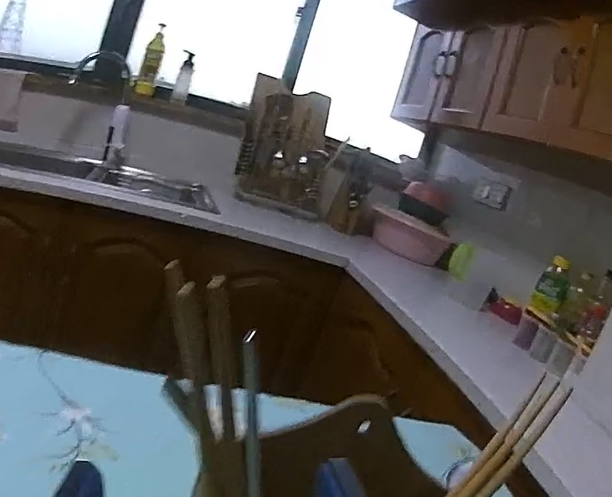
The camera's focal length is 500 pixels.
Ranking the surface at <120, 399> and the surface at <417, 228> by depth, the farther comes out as the surface at <417, 228>.
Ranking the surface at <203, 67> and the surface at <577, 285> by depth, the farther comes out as the surface at <203, 67>.
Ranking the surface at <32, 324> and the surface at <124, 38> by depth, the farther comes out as the surface at <124, 38>.
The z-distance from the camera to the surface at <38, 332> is one hundred thirteen centimetres.
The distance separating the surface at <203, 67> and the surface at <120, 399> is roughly one hundred fifty-seven centimetres.
